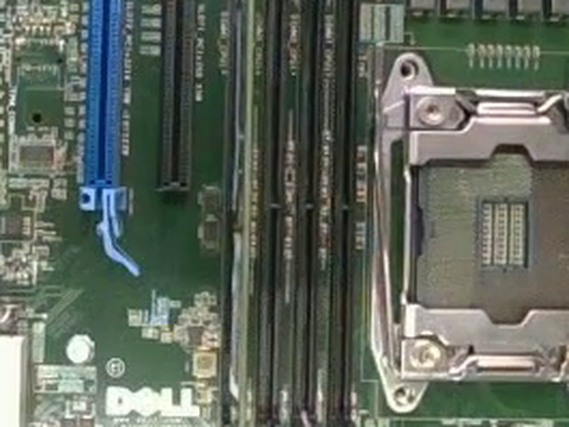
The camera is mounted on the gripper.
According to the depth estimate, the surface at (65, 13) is 24 cm from the camera.
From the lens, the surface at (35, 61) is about 24 cm away.
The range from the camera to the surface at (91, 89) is 23 cm.
